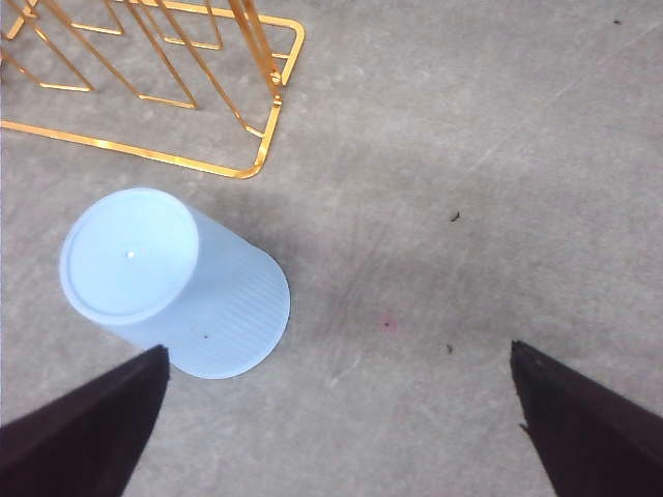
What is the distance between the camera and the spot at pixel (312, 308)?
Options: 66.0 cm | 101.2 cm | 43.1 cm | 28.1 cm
28.1 cm
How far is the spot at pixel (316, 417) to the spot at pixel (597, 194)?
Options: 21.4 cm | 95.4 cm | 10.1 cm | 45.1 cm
21.4 cm
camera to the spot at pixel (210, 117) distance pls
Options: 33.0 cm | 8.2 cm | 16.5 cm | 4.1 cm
33.0 cm
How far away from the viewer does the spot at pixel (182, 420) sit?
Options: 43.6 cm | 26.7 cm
26.7 cm
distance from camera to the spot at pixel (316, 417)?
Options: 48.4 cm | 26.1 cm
26.1 cm
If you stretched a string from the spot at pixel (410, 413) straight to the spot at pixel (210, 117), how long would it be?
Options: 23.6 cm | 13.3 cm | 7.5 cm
23.6 cm
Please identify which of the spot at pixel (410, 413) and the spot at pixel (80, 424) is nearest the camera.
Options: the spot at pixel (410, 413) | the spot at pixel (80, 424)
the spot at pixel (80, 424)
